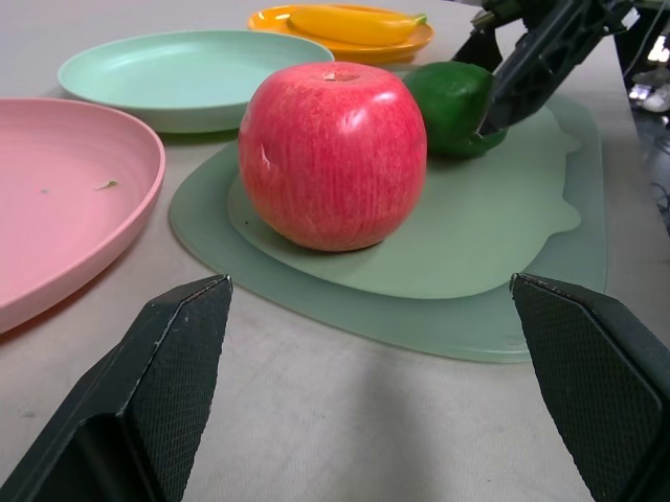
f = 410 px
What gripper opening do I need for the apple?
72 mm
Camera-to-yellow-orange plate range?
455 mm
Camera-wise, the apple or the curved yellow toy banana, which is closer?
The apple
